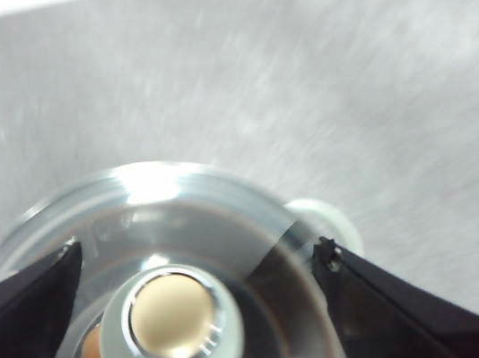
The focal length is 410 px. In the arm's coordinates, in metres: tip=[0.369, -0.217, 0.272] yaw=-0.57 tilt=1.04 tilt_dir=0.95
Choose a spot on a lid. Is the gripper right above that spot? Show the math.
Lid: at (186, 232)
Going straight down, the gripper lands at: (189, 319)
Offset right in the image ≈ 0.001 m
Offset up in the image ≈ 0.092 m
Image right, in the arm's axes = (cos(yaw), sin(yaw)) = (cos(-0.57), sin(-0.57)) = (0.842, -0.540)
Image up, in the arm's axes = (-sin(yaw), cos(yaw)) = (0.540, 0.842)
Move = offset right × image right + offset up × image up = 0.001 × (0.842, -0.540) + 0.092 × (0.540, 0.842) = (0.051, 0.077) m
New position = tip + move = (0.369, -0.217) + (0.051, 0.077) = (0.420, -0.140) m
Length of the move = √(0.051² + 0.077²) = 0.092 m
Lined up (within 0.02 m)? 0.092 ≥ 0.02, so no
